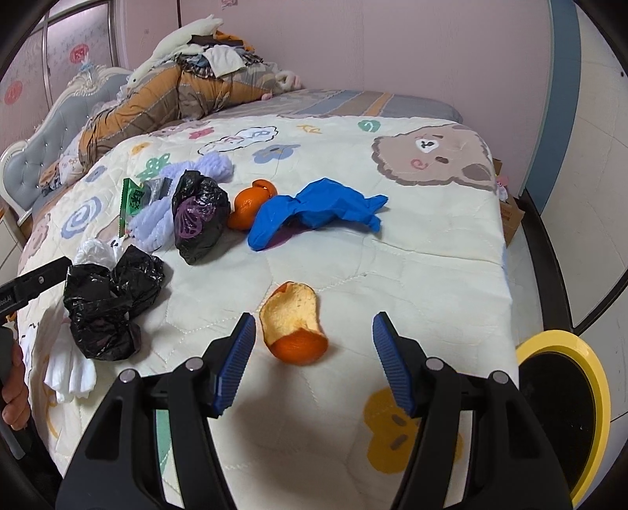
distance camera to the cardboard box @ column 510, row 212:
863 mm.
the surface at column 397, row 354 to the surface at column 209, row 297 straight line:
149 mm.
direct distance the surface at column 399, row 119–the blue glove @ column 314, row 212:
460 mm.
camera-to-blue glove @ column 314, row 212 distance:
200 mm.
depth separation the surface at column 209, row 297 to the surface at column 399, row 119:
316 mm.
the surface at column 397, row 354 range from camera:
81 mm.
